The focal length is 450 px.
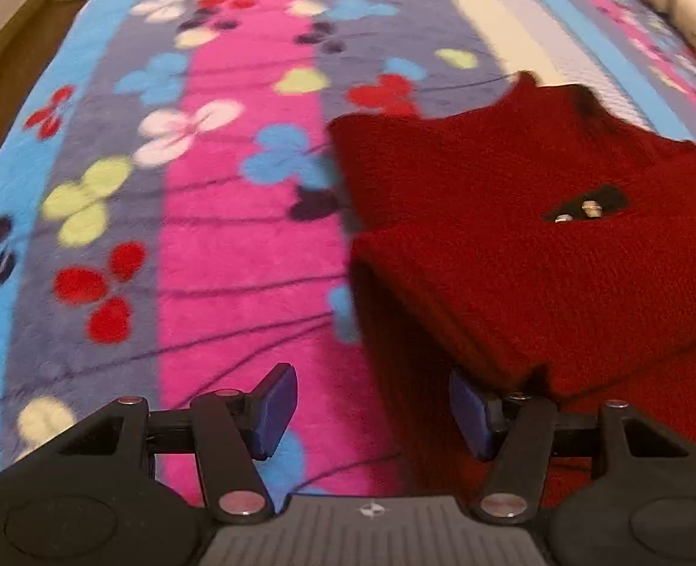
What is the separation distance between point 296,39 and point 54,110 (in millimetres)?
239

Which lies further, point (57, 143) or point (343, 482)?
point (57, 143)

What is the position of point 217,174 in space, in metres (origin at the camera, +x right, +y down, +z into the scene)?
(-0.087, -0.071, 0.281)

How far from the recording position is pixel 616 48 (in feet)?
1.877

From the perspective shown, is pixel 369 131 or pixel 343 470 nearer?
pixel 343 470

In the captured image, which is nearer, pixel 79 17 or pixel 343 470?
pixel 343 470

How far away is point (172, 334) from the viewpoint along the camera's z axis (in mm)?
220

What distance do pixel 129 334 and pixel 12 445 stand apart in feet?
0.308

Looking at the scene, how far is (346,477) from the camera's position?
7.79 inches

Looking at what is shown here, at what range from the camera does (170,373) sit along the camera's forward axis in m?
0.210

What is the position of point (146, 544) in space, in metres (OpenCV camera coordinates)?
(-0.028, 0.036, 0.049)

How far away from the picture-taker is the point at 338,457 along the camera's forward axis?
0.202 metres

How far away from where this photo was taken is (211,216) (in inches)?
10.32

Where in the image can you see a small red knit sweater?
[555,237]

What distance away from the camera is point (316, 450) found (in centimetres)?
20.3

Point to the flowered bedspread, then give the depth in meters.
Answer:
(221,225), 0.260 meters

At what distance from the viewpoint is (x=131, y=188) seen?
26.4 cm

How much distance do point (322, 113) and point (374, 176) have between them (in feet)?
0.356

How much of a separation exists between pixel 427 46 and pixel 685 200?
0.306 metres
